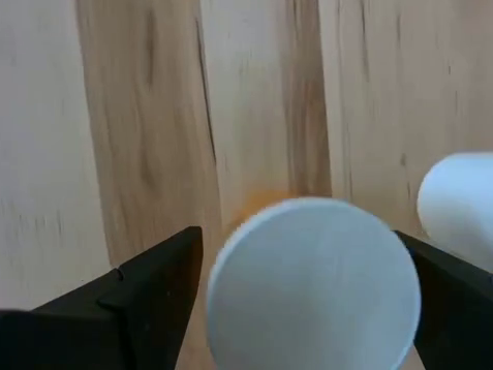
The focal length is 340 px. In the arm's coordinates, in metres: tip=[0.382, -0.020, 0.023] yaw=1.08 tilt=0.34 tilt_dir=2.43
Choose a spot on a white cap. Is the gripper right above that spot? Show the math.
White cap: at (312, 281)
Where the gripper would land: (299, 247)
Offset right in the picture ≈ -0.005 m (measured parallel to the ground, though from here the point appears right of the landing spot)
Offset up in the picture ≈ 0.001 m
Picture right, in the arm's axes = (cos(yaw), sin(yaw)) = (cos(1.08), sin(1.08)) = (0.471, 0.882)
Picture up, in the arm's axes = (-sin(yaw), cos(yaw)) = (-0.882, 0.471)
Move = offset right * picture right + offset up * picture up = -0.005 * (0.471, 0.882) + 0.001 * (-0.882, 0.471) = (-0.003, -0.004) m
Goal = tip + move = (0.382, -0.020) + (-0.003, -0.004) = (0.379, -0.024) m
Length of the move = sqrt((-0.003)^2 + (-0.004)^2) = 0.005 m
Lined up (within 0.02 m)? 0.005 < 0.02, so yes
